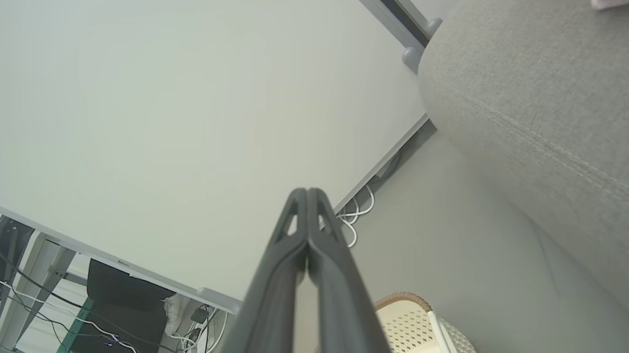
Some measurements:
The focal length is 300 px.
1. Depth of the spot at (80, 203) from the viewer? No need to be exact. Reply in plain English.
The camera is 0.77 meters from the spot at (80, 203).
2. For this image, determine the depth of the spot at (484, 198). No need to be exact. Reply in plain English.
I'd estimate 0.62 meters.
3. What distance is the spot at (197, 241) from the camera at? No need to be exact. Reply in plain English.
0.89 meters.
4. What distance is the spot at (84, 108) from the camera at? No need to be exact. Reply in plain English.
I'd estimate 0.66 meters.
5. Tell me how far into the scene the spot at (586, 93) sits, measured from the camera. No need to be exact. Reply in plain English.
Roughly 0.19 meters.
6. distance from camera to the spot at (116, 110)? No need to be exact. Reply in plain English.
0.67 meters.
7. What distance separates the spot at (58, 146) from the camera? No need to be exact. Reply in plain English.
Close to 0.69 meters.
